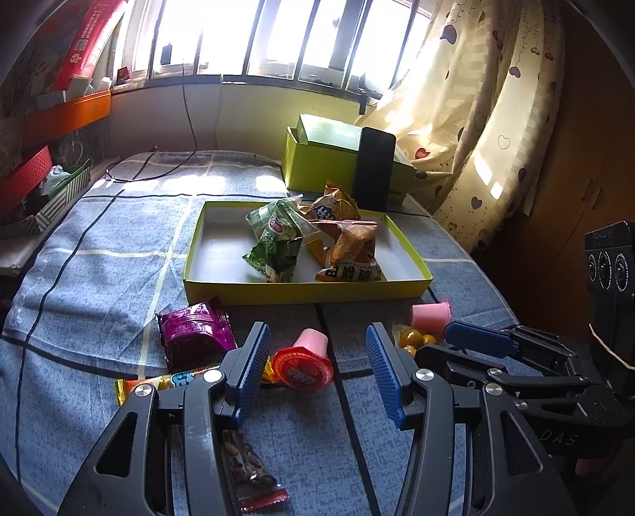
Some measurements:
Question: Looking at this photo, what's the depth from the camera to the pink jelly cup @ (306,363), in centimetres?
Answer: Estimated at 16.5 cm.

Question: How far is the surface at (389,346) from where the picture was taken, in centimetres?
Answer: Its depth is about 9.7 cm.

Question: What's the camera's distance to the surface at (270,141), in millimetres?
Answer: The camera is 607 mm from the surface at (270,141).

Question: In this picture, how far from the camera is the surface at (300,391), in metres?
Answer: Close to 0.179 m.

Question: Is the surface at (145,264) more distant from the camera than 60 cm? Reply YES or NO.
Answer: NO.

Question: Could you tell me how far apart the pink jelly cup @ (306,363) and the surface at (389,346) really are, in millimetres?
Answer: Somewhere around 86 mm.

